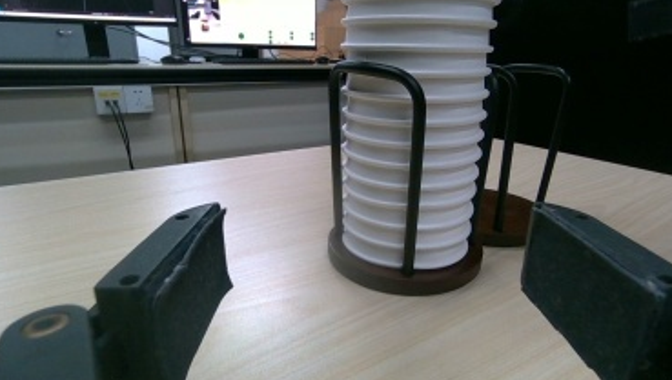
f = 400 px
The spot at (516, 333) lies at roughly 207mm from the camera.
The distance between the lens and the spot at (365, 115) is 222mm.
The 3D distance between the spot at (643, 188) and the spot at (516, 333) comes to 343mm.
The range from the camera to the spot at (221, 115) is 1465mm.
The distance from the camera to the spot at (270, 86) comes out to 1501mm.
A string stretched from the spot at (365, 115) to the spot at (388, 53) would measure 36mm.
With the spot at (388, 53) set to zero depth, the spot at (643, 188) sits at 231mm.
The distance separating the spot at (270, 86) and the spot at (221, 115) is roughly 214mm.
